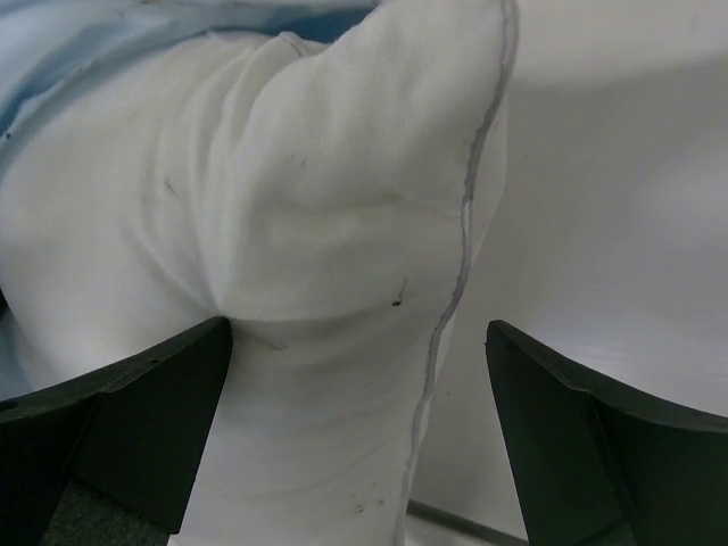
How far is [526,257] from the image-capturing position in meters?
0.257

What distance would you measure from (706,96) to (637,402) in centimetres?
18.4

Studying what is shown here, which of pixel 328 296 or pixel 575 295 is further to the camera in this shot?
pixel 575 295

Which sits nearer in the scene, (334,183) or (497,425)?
(334,183)

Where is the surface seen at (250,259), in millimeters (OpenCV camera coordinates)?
(-37, -3, 135)

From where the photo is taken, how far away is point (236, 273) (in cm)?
13.7

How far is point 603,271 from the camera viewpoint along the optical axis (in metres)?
0.235

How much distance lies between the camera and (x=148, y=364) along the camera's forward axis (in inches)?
3.92

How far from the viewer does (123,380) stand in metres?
0.090

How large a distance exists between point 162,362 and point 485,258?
0.681ft

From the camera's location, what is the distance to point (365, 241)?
0.130 meters

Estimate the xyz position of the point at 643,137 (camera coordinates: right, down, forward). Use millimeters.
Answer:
(129, -64, 212)

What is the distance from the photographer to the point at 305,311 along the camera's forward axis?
0.135 m

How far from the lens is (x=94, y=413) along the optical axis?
0.077 meters

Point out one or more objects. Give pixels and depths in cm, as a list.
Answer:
- pillow (331, 228): 13.0 cm

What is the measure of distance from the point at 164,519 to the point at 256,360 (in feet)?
0.168

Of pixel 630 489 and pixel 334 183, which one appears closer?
pixel 630 489

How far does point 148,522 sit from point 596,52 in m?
0.255
